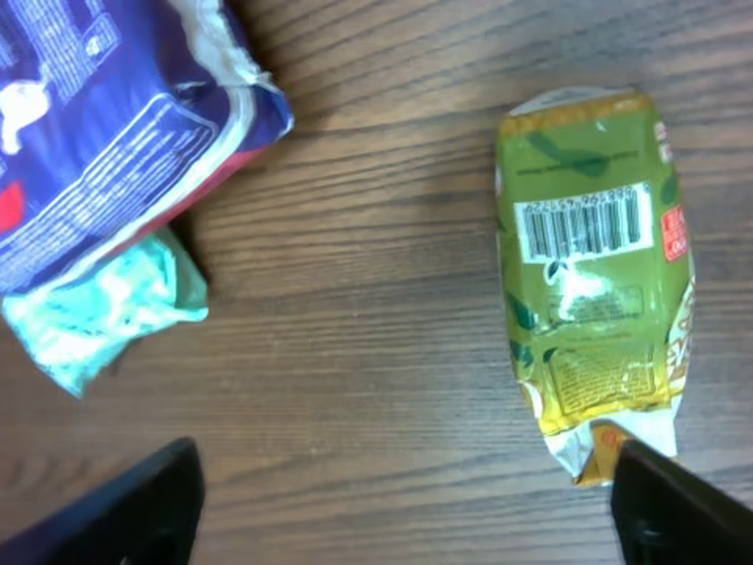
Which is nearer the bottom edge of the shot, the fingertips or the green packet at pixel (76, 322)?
the fingertips
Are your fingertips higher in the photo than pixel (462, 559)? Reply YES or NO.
YES
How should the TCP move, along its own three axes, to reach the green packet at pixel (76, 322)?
156 millimetres to the left, 46 millimetres down, 135 millimetres forward
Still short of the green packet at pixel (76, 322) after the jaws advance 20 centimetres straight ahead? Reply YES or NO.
NO
